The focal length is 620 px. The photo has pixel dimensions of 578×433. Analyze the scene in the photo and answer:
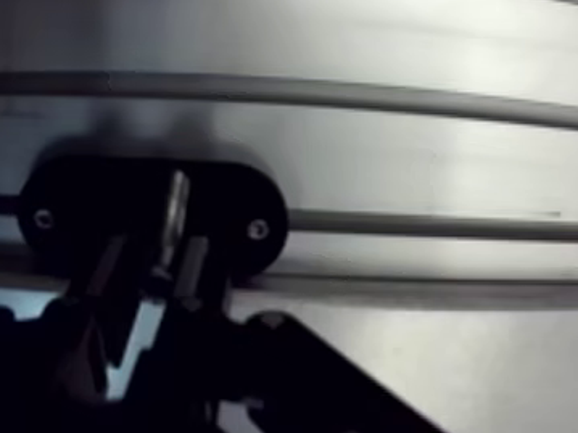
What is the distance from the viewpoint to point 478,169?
23.3 cm

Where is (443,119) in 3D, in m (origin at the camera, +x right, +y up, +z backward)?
(0.058, 0.036, -0.224)

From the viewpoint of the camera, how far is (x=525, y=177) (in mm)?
235

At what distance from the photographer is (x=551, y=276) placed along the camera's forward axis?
0.26 metres

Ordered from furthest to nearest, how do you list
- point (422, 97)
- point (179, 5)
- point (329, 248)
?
point (329, 248) > point (422, 97) > point (179, 5)

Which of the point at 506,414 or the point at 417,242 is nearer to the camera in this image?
the point at 417,242

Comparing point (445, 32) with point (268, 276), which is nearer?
point (445, 32)

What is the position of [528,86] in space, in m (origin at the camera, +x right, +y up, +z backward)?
(0.092, 0.049, -0.219)

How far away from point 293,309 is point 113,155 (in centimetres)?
9.3

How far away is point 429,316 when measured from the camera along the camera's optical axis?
249 mm

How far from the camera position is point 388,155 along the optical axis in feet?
0.75

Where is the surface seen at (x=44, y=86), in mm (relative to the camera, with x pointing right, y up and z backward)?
(-91, 48, -213)

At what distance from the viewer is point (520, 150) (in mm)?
230

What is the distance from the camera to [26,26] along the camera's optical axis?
0.20m

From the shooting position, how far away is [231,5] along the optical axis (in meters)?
0.20

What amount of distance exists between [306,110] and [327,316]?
83 millimetres

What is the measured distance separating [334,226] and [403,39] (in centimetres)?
7.7

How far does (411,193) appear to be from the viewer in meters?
0.24

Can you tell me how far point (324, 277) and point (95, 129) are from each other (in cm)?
10.7

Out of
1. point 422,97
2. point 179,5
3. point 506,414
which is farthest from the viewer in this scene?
point 506,414

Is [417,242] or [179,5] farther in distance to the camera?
[417,242]

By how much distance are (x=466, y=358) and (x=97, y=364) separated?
0.18 meters

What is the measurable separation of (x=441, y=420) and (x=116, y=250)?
188 mm
